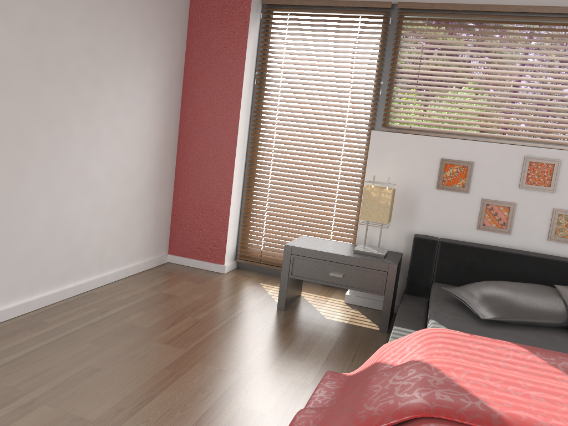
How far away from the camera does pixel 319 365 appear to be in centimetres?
240

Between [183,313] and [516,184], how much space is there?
2.17m

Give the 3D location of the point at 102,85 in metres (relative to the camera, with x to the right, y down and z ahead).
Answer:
(-1.08, -0.76, 2.93)

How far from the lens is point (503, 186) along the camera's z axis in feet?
10.1

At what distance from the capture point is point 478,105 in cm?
338

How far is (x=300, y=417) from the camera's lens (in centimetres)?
185

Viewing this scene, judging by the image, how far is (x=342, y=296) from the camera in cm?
358

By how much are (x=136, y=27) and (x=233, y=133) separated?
984 mm

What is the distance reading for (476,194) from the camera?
10.2 feet

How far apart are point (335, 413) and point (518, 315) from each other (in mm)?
1117

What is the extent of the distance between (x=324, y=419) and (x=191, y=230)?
7.74 ft

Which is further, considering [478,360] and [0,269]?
[0,269]

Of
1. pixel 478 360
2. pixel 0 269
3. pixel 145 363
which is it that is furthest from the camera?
pixel 0 269

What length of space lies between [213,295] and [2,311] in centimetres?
124

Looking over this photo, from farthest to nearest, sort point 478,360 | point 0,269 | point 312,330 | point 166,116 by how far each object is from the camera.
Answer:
point 166,116 → point 312,330 → point 0,269 → point 478,360

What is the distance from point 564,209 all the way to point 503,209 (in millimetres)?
337

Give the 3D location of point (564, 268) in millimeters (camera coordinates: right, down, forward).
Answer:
(1619, 322, 2840)

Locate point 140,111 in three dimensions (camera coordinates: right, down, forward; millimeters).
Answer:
(-969, -688, 3323)

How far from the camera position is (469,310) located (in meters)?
2.53

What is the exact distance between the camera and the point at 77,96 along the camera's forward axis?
275 cm

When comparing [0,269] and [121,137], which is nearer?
[0,269]

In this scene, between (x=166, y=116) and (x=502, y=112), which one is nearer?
(x=502, y=112)

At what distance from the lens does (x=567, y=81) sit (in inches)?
124
